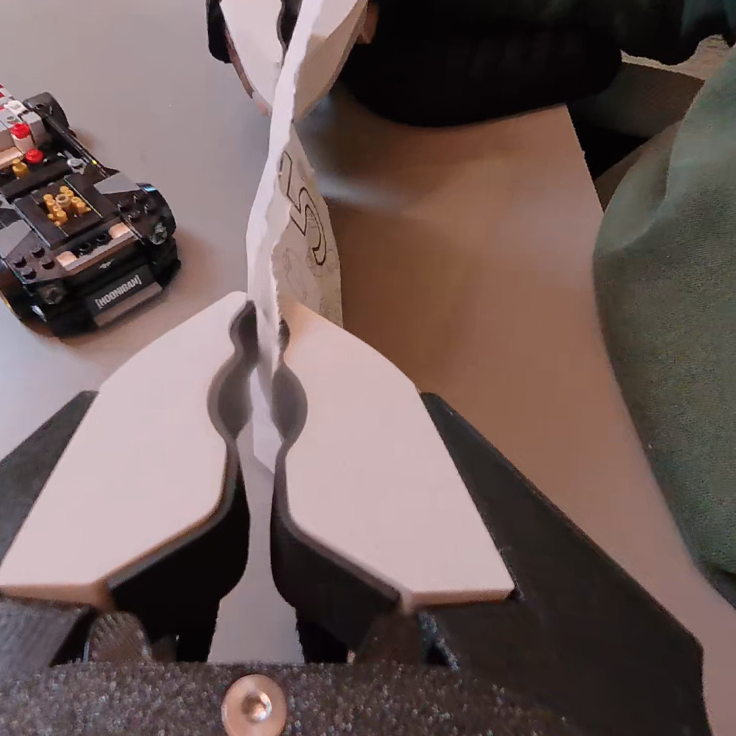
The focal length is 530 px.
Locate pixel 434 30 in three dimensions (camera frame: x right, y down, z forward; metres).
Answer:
(0.035, -0.214, 0.338)

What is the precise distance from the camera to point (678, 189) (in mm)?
254

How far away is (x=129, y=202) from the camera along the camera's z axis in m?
0.21

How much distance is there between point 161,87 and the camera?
11.66 inches

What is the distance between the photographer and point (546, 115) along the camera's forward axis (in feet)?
1.13

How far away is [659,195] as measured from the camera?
0.895 ft

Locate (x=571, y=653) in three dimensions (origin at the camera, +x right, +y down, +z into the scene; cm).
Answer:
(2.0, 3.0, 6.5)

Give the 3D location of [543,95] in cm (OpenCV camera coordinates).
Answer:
(9.8, -16.6, 33.9)

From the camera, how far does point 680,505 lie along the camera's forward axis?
0.711ft

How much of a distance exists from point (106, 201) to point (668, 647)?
0.722 feet

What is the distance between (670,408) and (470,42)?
249 millimetres

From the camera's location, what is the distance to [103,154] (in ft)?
0.85

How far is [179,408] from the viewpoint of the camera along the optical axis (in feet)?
0.28

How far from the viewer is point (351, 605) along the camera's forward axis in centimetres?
7.0
